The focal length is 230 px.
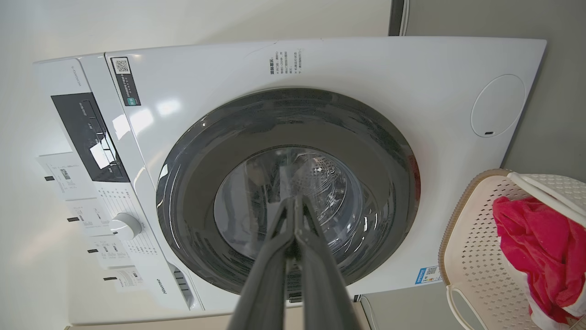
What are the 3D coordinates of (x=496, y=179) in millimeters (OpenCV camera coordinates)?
(332, 23, 349)

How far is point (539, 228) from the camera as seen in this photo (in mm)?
303

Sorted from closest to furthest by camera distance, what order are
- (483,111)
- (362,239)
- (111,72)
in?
(111,72)
(483,111)
(362,239)

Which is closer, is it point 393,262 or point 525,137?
point 525,137

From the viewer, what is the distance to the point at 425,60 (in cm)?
31.3

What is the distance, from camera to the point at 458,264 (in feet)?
1.488

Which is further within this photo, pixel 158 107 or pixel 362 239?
pixel 362 239

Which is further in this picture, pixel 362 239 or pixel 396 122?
pixel 362 239

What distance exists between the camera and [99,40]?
19.62 inches

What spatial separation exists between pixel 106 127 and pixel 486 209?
659mm

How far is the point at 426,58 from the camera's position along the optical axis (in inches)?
12.29

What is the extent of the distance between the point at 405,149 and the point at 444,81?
12.1 centimetres

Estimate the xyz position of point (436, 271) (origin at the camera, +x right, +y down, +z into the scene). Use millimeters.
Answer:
(371, 273, 560)

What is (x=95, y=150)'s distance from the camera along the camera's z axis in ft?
1.150

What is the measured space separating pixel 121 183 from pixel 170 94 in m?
0.196

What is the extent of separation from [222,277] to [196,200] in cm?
20.7

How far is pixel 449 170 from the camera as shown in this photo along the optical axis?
410 mm

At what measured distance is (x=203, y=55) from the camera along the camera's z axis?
0.960 feet

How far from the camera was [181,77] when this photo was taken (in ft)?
0.994

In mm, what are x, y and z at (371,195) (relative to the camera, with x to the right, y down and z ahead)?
(140, 54, 398)

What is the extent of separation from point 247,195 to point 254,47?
0.855 ft

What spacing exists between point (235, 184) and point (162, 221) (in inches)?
5.37

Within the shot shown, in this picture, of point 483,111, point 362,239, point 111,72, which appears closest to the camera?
point 111,72
